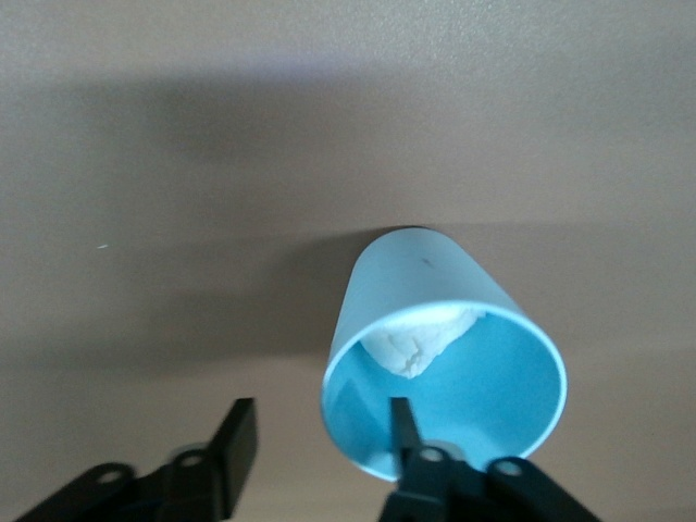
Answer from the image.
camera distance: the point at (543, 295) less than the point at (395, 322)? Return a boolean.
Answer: False
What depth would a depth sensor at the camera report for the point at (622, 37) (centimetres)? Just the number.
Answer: 16.5
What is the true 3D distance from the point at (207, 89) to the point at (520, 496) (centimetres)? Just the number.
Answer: 17.6
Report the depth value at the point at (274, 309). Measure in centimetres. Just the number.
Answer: 21.7
